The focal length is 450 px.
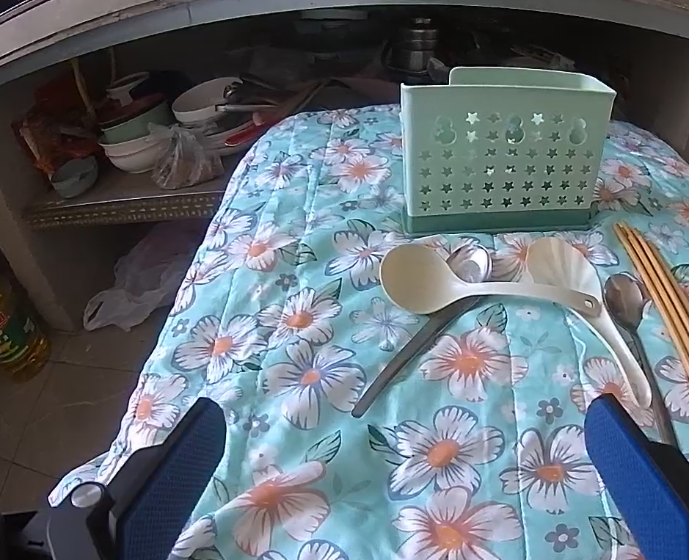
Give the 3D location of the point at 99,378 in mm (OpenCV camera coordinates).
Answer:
(-592, 230, 946)

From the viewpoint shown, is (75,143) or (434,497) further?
(75,143)

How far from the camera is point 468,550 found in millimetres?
199

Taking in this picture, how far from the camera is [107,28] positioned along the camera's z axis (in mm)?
502

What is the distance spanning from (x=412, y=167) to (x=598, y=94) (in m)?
0.175

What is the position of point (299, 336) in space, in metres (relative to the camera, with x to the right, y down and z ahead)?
(-0.033, 0.041, 0.326)

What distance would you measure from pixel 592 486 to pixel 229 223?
0.392m

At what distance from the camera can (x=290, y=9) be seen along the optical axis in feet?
1.664

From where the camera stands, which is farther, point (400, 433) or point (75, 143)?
point (75, 143)

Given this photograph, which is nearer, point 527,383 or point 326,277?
point 527,383

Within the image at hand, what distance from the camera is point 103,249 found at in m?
1.122

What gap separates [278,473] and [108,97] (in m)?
1.158

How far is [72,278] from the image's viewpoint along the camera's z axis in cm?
102.0

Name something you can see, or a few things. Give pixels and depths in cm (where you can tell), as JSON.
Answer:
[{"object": "cream ladle", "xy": [441, 285], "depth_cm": 35.3}, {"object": "floral-covered table", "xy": [463, 501], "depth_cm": 22.8}, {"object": "oil bottle", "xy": [4, 325]}, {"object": "mint-green perforated utensil holder", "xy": [496, 156], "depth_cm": 35.7}, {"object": "cream shell-shaped spoon", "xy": [558, 265], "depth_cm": 35.5}]

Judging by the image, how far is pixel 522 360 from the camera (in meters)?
0.294

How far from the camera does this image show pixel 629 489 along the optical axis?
0.080 metres

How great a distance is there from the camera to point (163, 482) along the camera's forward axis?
0.272 ft

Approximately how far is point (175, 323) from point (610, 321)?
0.349 metres
